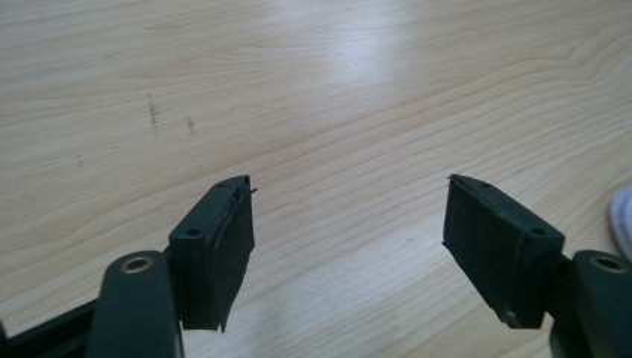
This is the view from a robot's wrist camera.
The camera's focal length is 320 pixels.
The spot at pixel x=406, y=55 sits 249 mm from the camera.
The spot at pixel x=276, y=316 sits 141 mm from the camera.
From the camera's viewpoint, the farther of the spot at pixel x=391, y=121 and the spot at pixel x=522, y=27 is the spot at pixel x=522, y=27.
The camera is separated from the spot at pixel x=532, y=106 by 221 mm.
